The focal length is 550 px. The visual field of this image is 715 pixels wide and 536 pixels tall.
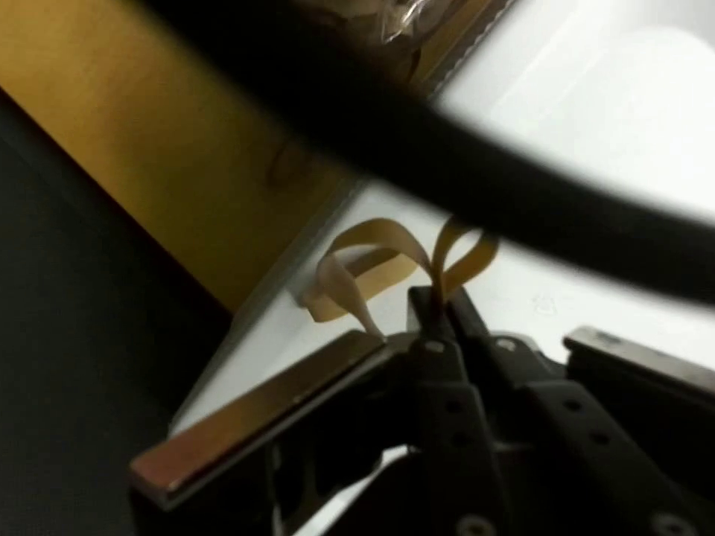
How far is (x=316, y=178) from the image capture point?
1.366 ft

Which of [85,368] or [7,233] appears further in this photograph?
[7,233]

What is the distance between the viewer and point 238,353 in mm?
286

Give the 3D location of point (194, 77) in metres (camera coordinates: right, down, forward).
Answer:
(-0.122, -0.142, 0.406)

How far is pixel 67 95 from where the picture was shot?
0.418 m

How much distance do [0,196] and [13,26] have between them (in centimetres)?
12.9

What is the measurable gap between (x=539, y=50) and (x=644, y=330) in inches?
5.59

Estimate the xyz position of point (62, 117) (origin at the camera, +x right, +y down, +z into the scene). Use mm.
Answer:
(-230, -118, 423)

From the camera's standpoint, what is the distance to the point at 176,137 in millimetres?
419

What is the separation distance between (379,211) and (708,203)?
0.146 meters

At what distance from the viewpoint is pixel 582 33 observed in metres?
0.228

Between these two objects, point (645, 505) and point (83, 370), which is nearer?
point (645, 505)

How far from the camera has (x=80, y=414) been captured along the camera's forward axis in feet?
1.156

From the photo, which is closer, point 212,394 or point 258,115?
point 212,394

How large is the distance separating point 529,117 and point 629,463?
18.8 centimetres

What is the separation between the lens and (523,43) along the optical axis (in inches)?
9.02

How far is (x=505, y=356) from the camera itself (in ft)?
0.413
